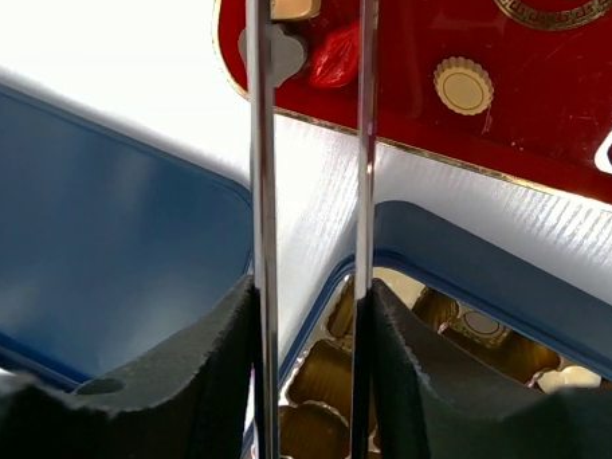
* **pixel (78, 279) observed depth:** 30.9 centimetres
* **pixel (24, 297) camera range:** 32.7 centimetres
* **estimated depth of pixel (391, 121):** 21.3 centimetres
